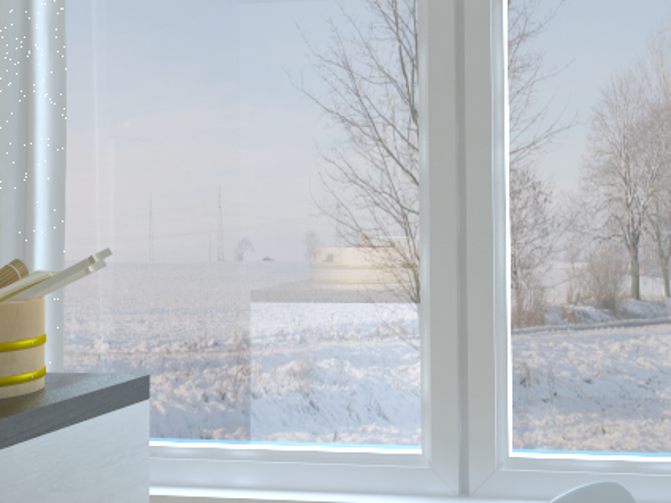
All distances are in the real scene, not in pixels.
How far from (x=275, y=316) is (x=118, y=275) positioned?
425 millimetres

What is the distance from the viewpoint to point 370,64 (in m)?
3.40

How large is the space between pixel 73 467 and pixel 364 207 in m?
1.45

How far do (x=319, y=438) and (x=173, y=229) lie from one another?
63cm

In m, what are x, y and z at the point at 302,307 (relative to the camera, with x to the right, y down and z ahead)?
(-0.08, 0.13, 3.46)

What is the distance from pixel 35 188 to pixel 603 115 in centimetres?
138

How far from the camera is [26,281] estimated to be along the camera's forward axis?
2.29 m

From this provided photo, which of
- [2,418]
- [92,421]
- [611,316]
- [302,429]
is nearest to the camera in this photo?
[2,418]

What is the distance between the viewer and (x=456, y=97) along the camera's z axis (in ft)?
10.9

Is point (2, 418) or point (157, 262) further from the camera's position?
point (157, 262)

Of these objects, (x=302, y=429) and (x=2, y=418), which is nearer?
(x=2, y=418)

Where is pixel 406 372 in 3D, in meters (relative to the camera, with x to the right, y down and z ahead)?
(0.17, 0.29, 3.40)

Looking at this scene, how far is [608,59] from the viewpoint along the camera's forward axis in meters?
3.24

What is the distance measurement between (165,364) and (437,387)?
2.29ft

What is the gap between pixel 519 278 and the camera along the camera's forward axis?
332 centimetres

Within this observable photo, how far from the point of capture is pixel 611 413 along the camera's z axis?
3.27m

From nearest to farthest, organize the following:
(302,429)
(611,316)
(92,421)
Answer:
(92,421), (611,316), (302,429)

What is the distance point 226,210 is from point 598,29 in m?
1.02

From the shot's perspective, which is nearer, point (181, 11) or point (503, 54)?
point (503, 54)

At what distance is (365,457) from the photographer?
11.2 ft

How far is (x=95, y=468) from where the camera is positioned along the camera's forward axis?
7.13 feet

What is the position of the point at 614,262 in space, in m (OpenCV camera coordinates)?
(0.65, 0.03, 3.26)

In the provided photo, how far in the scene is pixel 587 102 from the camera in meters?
3.26
